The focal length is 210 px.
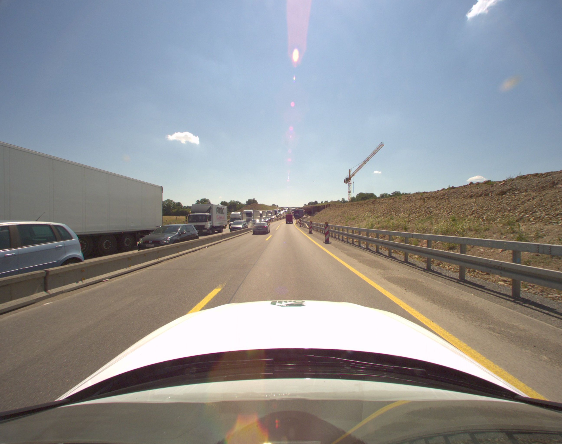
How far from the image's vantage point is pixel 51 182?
769cm

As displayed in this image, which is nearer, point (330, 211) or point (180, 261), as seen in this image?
point (180, 261)

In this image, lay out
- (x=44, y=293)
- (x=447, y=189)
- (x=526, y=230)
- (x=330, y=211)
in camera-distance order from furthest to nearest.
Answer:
(x=330, y=211) > (x=447, y=189) > (x=526, y=230) > (x=44, y=293)

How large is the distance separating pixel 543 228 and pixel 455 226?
3.80m

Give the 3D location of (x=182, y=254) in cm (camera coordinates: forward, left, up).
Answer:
(986, 480, -156)

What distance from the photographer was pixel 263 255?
9577mm

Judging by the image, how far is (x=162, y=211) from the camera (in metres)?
14.6

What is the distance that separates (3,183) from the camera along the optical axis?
636 cm

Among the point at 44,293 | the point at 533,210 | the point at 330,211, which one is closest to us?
the point at 44,293

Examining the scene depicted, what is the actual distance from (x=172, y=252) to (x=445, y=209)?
18946 millimetres

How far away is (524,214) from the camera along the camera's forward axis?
10.4 m

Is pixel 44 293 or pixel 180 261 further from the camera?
pixel 180 261

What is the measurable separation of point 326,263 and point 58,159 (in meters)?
10.8

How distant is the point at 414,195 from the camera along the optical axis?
23752 mm

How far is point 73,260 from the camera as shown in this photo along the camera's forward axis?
5637mm

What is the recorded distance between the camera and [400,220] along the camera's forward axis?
19.2m

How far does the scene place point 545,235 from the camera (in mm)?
8525

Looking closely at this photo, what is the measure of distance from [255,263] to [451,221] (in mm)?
13403

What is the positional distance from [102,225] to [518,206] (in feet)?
69.2

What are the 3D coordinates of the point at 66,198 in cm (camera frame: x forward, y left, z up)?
(818, 852, 85)

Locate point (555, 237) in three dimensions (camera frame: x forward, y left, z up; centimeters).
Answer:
(783, -1009, -62)

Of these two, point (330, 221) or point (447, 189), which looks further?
point (330, 221)

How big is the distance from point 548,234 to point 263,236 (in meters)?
18.5
